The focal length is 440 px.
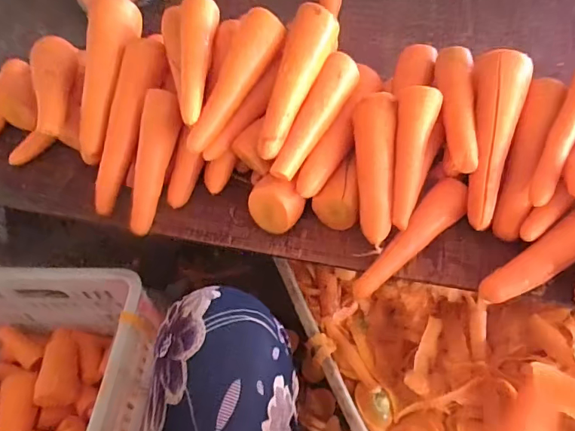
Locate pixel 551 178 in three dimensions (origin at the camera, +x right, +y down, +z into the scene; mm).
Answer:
(283, -39, 451)

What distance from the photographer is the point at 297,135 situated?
0.510 meters

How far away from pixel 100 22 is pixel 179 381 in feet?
1.579

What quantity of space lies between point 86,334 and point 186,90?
1.526 ft

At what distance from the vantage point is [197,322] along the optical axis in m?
0.361

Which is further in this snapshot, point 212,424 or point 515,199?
point 515,199

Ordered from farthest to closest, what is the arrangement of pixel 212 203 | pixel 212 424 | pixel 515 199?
pixel 212 203 > pixel 515 199 > pixel 212 424

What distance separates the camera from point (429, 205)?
0.499 meters

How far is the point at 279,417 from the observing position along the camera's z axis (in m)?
0.354

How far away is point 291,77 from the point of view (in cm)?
50.4

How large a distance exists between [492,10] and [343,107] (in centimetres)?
43.3

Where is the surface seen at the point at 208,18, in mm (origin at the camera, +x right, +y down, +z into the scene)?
(-91, -233, 552)

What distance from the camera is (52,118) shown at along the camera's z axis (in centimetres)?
59.3

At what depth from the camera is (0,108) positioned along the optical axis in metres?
0.682

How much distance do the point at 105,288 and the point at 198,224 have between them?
0.189 m

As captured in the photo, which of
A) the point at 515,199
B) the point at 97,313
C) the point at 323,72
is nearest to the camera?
the point at 515,199

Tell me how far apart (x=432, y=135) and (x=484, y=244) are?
5.63 inches

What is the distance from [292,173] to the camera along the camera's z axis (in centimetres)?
50.0

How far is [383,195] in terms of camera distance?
0.484 metres

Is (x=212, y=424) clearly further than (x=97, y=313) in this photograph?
No

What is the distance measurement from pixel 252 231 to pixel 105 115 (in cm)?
23.4

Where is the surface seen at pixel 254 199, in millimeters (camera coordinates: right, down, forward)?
(-36, -18, 524)

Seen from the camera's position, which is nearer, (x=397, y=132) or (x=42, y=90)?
(x=397, y=132)
